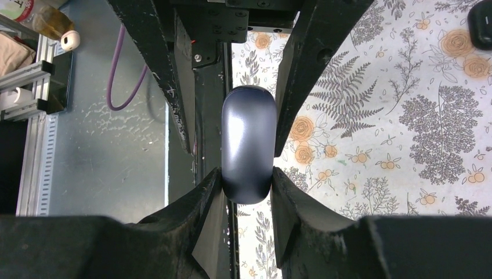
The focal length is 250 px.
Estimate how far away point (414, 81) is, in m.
0.346
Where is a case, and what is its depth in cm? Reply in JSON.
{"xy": [249, 145], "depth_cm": 11.7}
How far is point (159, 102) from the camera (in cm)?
50.6
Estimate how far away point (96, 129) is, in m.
0.562
